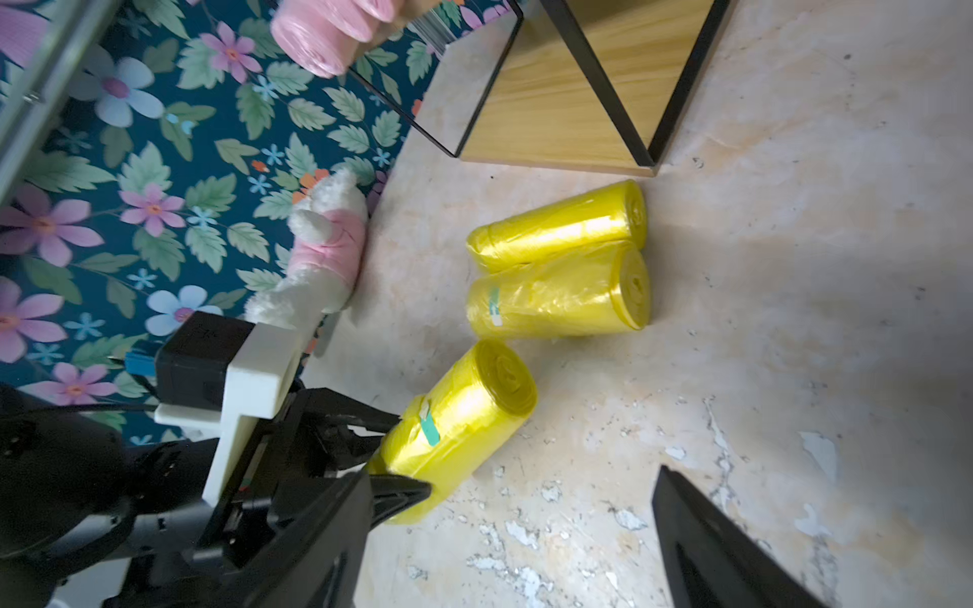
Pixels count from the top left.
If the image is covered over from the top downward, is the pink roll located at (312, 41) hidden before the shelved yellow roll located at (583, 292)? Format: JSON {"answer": "yes"}
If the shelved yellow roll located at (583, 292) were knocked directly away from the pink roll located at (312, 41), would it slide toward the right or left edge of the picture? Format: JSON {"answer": "right"}
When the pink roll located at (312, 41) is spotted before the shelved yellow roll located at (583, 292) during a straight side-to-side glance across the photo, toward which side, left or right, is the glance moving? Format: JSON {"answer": "right"}
